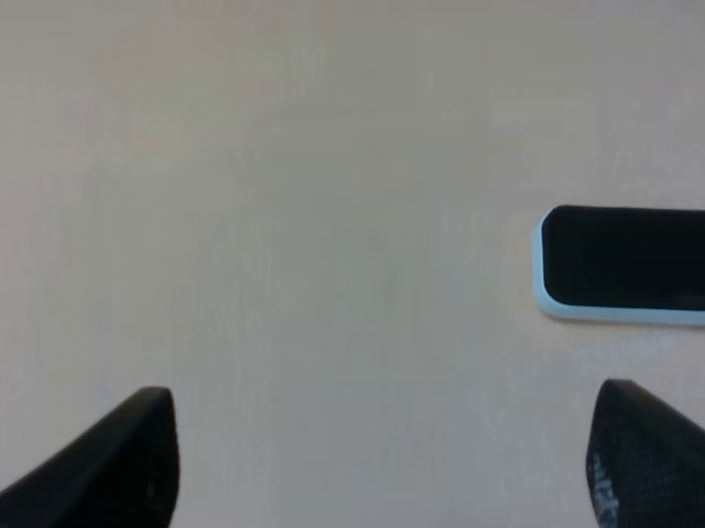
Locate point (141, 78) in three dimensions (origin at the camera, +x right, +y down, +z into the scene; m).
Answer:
(-0.133, -0.116, 0.428)

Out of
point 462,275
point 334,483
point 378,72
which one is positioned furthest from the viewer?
point 378,72

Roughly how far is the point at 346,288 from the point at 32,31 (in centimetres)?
27.0

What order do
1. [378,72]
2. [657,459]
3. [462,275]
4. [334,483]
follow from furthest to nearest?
[378,72], [462,275], [334,483], [657,459]

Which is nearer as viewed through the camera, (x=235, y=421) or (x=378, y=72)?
(x=235, y=421)

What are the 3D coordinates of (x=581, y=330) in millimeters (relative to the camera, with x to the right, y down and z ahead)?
(126, 38, 371)

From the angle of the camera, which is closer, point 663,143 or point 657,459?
point 657,459

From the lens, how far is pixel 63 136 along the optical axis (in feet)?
1.37

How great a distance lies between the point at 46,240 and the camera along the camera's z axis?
15.57 inches

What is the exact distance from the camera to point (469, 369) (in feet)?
1.20

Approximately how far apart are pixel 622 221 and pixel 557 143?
67mm

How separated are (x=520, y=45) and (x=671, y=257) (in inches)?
6.46

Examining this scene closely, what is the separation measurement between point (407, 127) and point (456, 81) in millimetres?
44

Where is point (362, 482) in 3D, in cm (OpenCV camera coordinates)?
(0.6, 11.5, 34.8)

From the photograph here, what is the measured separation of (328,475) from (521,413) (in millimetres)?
107

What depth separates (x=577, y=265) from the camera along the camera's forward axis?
1.190 feet

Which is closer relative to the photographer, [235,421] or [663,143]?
[235,421]

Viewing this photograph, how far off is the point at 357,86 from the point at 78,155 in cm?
17.6

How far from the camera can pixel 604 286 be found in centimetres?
35.9

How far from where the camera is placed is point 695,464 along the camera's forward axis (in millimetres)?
79

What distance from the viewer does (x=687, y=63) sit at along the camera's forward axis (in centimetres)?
42.2

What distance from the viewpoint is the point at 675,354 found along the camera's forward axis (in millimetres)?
365

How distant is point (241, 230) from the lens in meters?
0.39
